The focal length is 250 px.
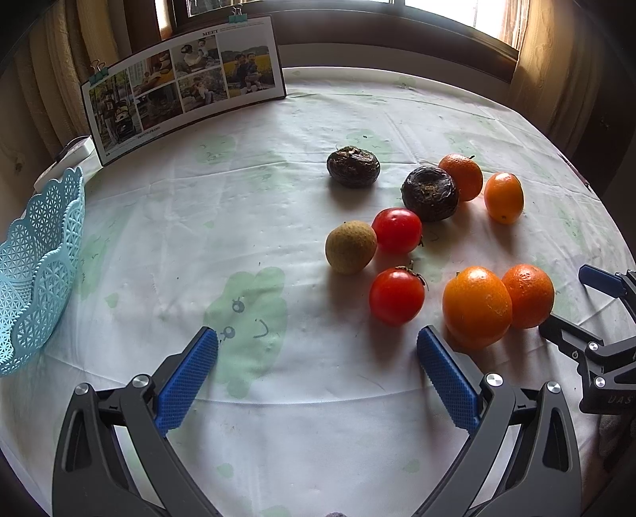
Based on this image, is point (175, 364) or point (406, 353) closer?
point (175, 364)

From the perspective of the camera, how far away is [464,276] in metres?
0.097

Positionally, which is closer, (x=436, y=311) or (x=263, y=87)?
(x=436, y=311)

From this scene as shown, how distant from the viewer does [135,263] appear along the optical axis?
127mm

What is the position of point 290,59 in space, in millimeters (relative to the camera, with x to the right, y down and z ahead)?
(-69, -557, 504)

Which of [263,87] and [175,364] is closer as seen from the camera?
[175,364]

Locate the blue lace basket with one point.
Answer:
(36, 271)

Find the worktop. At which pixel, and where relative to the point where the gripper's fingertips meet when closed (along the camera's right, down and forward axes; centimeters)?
(278, 418), offset (-1.4, 2.6, -5.0)

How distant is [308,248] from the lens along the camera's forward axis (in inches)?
5.01

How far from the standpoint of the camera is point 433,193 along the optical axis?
5.35 inches

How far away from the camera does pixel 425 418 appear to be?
77 mm

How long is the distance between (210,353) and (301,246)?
7.0 centimetres

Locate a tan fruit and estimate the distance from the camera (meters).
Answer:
(351, 247), 0.111 meters

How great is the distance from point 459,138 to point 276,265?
0.811ft

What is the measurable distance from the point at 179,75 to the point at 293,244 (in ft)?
1.003

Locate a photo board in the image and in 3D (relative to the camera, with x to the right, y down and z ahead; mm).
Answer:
(187, 84), at (-172, -236, 230)

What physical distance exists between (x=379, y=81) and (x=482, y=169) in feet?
0.943

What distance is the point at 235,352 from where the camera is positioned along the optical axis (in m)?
0.096

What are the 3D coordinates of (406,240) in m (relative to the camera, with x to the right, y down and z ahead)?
(0.047, -0.010, 0.121)

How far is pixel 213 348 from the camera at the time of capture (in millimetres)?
95

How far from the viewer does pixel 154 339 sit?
98 mm
